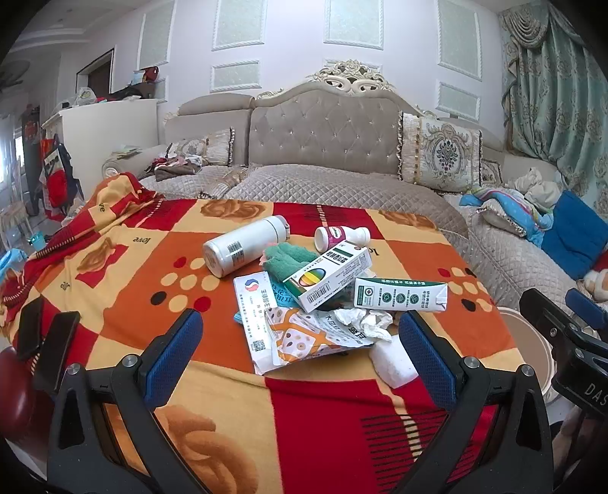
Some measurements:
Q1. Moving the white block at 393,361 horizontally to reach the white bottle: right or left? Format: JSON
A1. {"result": "left"}

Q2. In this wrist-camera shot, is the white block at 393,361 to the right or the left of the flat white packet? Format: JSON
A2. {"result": "right"}

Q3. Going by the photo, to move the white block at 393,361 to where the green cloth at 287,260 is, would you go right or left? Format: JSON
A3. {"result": "left"}

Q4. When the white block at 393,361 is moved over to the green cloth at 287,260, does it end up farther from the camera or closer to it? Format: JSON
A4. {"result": "farther"}

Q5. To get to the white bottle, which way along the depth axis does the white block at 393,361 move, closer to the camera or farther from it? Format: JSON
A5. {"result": "farther"}

